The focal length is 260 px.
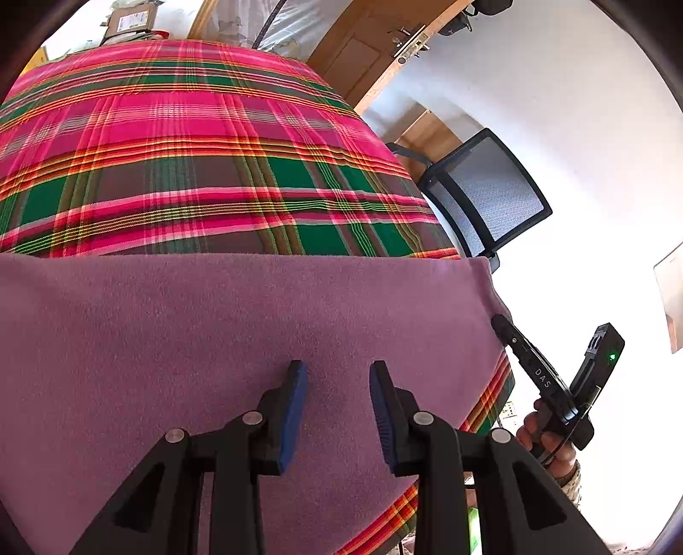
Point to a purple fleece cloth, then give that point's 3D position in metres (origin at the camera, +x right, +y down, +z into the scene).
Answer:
(214, 333), at (-0.057, 0.015, 0.109)

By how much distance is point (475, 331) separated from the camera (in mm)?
235

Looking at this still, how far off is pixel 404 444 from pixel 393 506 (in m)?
0.095

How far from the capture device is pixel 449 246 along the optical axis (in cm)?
30.0

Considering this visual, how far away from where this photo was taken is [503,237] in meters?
0.836

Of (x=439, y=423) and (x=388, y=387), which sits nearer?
(x=439, y=423)

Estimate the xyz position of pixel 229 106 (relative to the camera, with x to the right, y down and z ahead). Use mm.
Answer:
(-114, -201, 199)

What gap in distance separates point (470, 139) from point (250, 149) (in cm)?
100.6

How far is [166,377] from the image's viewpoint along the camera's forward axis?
91 millimetres

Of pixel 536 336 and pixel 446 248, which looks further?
pixel 536 336

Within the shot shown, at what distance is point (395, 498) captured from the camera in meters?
0.119

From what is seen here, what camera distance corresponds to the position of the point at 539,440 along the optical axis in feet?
0.616

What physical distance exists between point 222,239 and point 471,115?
1.233 metres

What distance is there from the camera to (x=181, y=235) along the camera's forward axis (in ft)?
0.416

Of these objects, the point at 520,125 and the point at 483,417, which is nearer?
the point at 483,417

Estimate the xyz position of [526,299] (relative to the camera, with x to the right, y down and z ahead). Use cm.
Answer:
(79.2, -0.3, 90.0)

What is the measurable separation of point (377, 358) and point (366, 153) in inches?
10.26

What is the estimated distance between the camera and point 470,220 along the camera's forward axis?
36.36 inches
